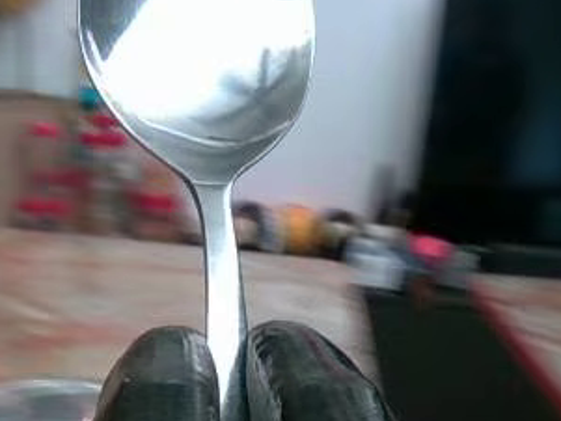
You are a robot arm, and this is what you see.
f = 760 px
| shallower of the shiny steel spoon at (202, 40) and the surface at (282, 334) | The surface at (282, 334) |
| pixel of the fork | Not visible |
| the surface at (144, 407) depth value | 7.0 cm |
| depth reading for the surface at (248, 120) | 13.0 cm |
